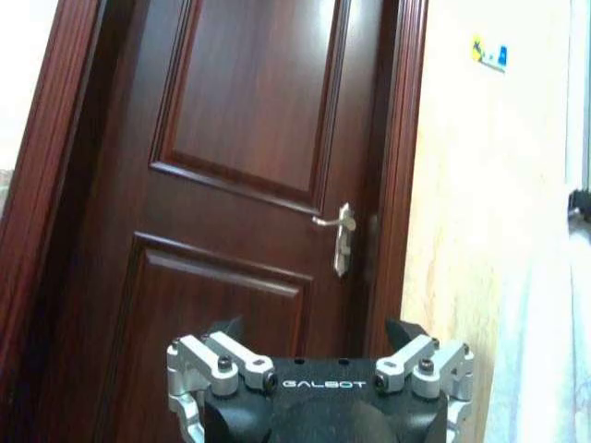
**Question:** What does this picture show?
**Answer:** A dark reddish-brown panelled door stands beside a pale wall, with a black and silver robot gripper in front of it.

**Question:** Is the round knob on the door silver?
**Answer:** It's a silver lever handle, not a round knob.

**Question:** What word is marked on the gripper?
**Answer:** GALBOT

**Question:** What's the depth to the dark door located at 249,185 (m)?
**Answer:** 0.785 meters.

